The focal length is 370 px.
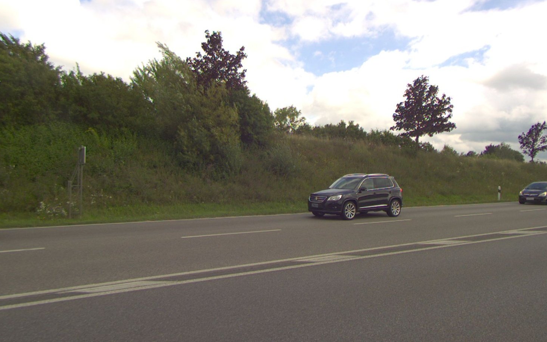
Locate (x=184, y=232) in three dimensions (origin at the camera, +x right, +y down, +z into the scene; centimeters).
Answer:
(-228, 152, 930)

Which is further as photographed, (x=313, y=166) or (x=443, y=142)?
(x=443, y=142)

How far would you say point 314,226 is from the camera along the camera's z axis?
1099 cm

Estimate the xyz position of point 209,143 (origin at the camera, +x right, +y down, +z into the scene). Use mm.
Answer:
(-3401, -1366, 19255)

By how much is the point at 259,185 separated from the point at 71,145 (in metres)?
9.06

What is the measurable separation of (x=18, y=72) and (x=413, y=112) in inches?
1121

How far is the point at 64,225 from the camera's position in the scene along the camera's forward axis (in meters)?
10.4

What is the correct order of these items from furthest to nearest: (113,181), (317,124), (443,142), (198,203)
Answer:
(443,142)
(317,124)
(198,203)
(113,181)

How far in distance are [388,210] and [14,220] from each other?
1408 centimetres

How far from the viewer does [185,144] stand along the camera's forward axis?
61.4 feet

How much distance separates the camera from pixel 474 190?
3187 centimetres

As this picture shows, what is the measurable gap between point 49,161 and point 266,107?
1290cm

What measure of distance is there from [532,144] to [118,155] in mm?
47004

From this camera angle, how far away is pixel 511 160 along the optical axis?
45.8 meters

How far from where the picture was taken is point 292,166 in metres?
22.2

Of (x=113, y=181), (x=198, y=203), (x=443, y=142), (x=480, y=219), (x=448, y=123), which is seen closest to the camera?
(x=480, y=219)

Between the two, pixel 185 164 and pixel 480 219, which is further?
pixel 185 164

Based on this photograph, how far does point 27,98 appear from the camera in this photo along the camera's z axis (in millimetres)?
16011

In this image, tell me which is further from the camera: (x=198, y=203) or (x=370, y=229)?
(x=198, y=203)

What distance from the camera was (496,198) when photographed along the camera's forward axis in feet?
89.9

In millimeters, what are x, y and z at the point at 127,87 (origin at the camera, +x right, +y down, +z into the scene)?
(-7631, -4186, 18853)

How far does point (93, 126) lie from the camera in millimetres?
17723

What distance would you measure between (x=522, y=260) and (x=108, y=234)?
883cm
